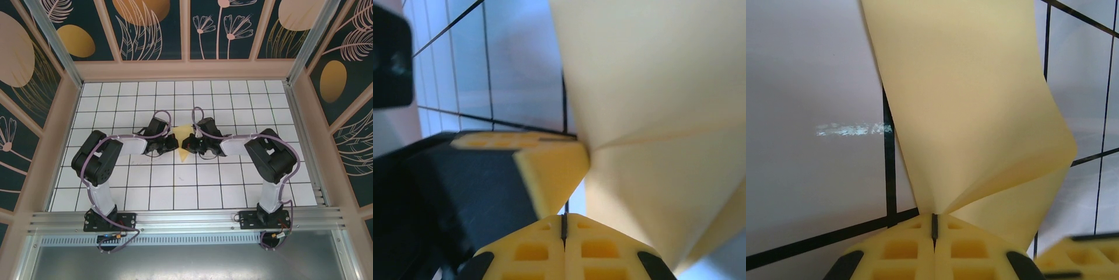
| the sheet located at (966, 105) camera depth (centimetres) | 10 |
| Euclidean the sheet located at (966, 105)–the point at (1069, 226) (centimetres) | 14 |
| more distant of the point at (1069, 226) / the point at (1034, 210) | point at (1069, 226) |
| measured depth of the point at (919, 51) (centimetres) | 8 |
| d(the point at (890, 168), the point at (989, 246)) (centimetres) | 4 |
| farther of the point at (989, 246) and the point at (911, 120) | point at (911, 120) |
